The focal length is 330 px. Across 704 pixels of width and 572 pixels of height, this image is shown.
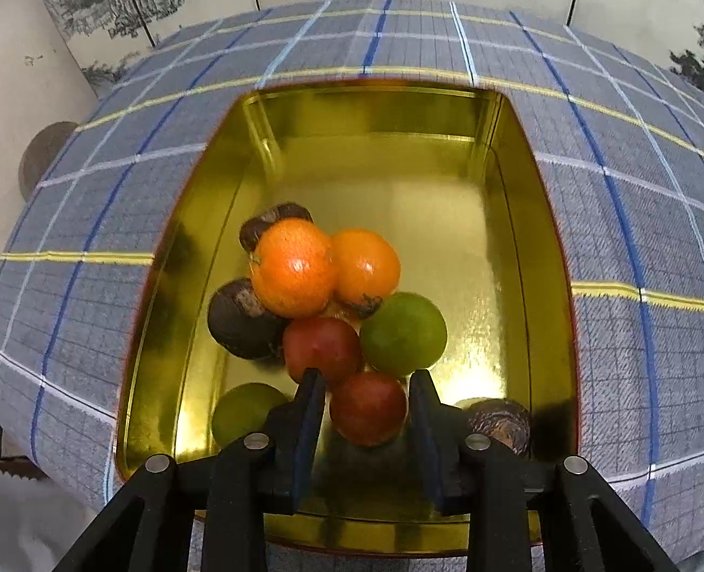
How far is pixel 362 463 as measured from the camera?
0.134m

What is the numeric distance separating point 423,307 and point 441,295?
0.038 meters

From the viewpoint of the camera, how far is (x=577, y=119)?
225mm

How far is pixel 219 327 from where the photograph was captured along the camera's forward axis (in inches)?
5.37

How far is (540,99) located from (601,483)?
316 millimetres

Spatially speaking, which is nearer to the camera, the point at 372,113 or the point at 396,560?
the point at 396,560

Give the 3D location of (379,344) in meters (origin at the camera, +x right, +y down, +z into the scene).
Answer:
(0.011, 0.023, 0.129)

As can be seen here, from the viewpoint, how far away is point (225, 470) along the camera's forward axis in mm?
65

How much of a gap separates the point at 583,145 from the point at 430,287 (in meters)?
0.198

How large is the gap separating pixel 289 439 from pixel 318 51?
1.241 feet

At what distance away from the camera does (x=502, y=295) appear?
16.2 centimetres

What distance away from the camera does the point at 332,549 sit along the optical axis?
79mm

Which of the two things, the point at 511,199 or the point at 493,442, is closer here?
the point at 493,442

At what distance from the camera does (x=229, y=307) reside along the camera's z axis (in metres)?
0.140

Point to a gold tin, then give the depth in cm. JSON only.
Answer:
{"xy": [526, 229], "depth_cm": 15.5}

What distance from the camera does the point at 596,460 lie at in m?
0.116

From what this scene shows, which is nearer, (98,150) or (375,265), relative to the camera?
(375,265)

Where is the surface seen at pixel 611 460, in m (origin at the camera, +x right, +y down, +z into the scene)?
(0.133, 0.090, 0.114)
